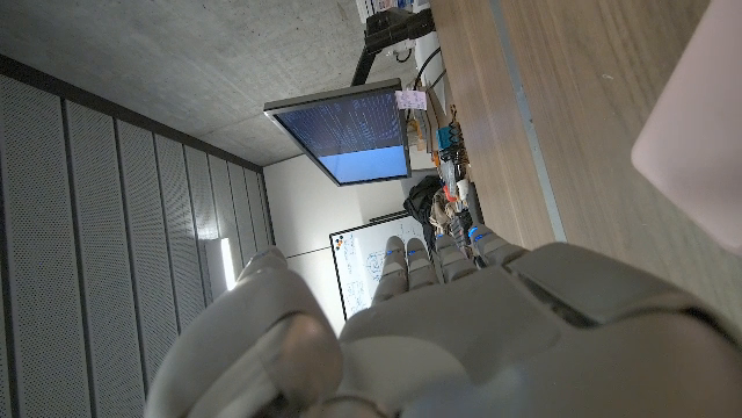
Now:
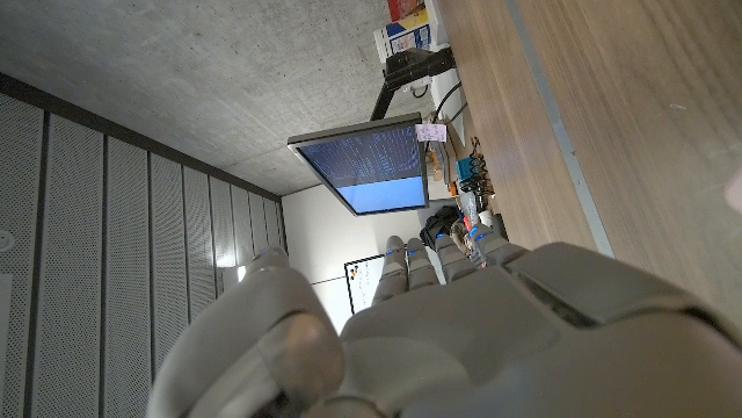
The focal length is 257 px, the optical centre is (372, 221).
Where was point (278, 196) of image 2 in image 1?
[260, 167]
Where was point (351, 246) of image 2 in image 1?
[336, 217]
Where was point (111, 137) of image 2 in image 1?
[69, 101]
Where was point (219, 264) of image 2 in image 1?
[201, 235]
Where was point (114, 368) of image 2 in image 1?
[99, 340]
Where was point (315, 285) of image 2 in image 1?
[300, 255]
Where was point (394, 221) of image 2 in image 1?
[378, 190]
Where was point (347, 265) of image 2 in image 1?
[332, 235]
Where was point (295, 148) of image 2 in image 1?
[272, 114]
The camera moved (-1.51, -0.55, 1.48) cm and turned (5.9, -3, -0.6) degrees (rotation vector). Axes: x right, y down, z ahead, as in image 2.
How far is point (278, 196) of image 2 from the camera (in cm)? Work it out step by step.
In image 1: (260, 167)
Lens distortion: small
With the camera's turn undone = (260, 167) rotated by (-5.9, 3, 0.6) degrees = (278, 194)
Parallax in y = 194 − 196 = -2 px, too small to triangulate
Depth by eye ≈ 265.3 cm
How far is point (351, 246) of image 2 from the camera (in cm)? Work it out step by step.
In image 1: (336, 217)
Lens distortion: small
With the camera's turn undone = (336, 217) rotated by (-5.9, 3, 0.6) degrees = (349, 243)
Parallax in y = 243 − 246 = -3 px, too small to triangulate
Depth by eye ≈ 243.1 cm
